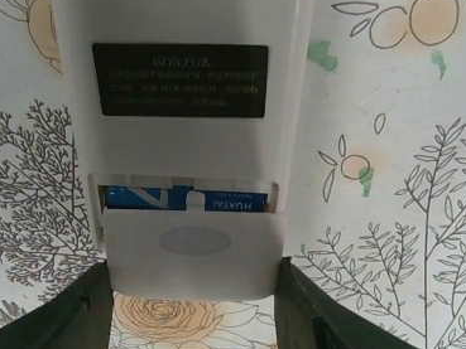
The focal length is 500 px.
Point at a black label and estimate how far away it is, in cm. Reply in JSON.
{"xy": [181, 80], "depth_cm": 10.7}
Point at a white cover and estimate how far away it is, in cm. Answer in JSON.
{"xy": [193, 248], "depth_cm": 13.3}
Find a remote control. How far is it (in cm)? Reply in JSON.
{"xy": [174, 3], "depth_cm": 9.7}
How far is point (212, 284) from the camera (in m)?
0.141
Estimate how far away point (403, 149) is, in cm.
13.5
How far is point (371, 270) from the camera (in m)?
0.164
